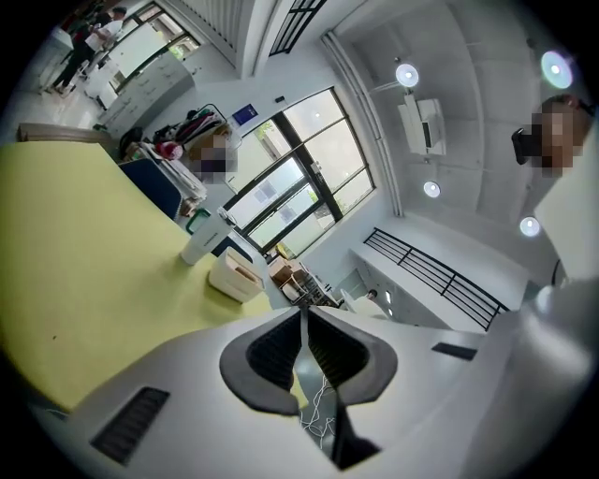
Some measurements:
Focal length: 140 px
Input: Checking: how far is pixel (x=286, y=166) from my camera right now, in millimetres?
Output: around 3420 mm
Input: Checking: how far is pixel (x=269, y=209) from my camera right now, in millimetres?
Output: around 3675 mm
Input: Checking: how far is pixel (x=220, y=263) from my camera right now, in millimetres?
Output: around 487 mm
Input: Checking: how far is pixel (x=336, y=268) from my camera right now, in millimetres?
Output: around 5249 mm
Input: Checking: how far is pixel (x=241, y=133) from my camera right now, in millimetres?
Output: around 2432 mm
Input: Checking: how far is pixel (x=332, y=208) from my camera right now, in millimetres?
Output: around 4466 mm
